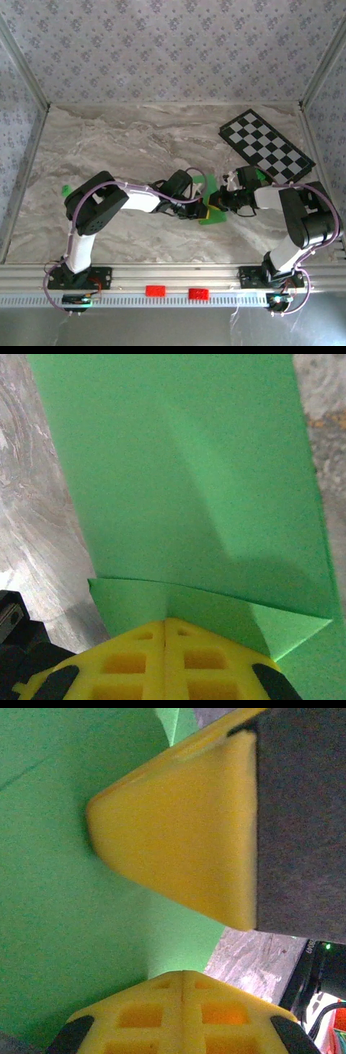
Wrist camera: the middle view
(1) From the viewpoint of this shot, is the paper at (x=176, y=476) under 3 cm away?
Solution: nope
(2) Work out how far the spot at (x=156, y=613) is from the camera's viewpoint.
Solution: From where the picture was taken, the spot at (x=156, y=613) is about 9.7 cm away.
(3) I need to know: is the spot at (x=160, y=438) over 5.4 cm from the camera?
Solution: yep
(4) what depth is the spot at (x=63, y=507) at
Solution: Relative to the camera, the spot at (x=63, y=507) sits at a depth of 13.9 cm.
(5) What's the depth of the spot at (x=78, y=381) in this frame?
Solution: The depth of the spot at (x=78, y=381) is 9.2 cm.
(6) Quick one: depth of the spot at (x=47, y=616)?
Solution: By my estimate, the spot at (x=47, y=616) is 23.5 cm from the camera.
